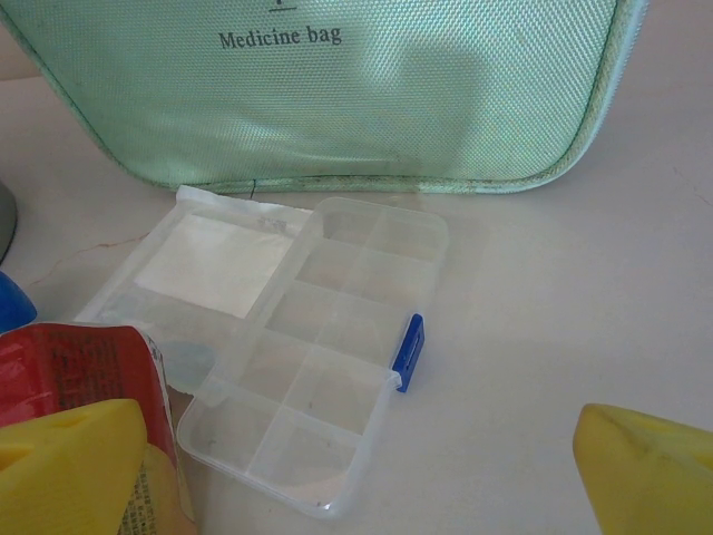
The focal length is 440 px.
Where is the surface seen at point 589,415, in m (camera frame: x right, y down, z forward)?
(0.049, 0.030, 0.090)

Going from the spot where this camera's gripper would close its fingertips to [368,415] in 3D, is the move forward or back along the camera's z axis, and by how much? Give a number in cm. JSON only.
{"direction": "forward", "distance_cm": 6.3}

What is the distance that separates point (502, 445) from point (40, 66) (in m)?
0.256

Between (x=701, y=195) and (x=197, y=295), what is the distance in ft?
0.795

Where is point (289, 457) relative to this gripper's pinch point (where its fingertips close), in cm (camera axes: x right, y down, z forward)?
(-2.4, 3.4, 6.0)

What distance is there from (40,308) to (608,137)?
1.040ft

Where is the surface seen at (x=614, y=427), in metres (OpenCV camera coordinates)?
(0.049, 0.030, 0.081)

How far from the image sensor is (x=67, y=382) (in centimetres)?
12.6

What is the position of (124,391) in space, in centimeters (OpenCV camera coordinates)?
(-7.2, 3.9, 13.5)

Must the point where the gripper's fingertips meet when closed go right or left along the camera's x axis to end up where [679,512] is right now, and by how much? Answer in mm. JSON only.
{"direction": "right", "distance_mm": 48}

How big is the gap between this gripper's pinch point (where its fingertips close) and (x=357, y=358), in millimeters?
77

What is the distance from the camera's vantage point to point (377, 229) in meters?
0.214

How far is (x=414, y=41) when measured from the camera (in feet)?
0.547

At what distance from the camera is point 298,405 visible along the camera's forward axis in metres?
0.164

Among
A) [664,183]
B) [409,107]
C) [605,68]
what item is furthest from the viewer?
[664,183]

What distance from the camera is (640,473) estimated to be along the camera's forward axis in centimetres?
7.5

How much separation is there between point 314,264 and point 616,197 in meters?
0.149

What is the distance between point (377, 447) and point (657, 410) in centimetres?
9.8

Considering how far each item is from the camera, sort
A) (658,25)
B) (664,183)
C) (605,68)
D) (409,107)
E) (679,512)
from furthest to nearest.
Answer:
(658,25)
(664,183)
(409,107)
(605,68)
(679,512)

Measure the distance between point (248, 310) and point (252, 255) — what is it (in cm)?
3.1

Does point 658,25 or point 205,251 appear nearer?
point 205,251

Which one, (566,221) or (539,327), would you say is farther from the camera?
(566,221)

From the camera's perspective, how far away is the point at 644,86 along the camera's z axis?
262 millimetres

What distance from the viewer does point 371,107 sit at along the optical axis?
0.633 ft

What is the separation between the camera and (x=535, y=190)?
221mm

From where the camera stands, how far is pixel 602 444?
0.085 meters

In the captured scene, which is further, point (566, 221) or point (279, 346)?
point (566, 221)
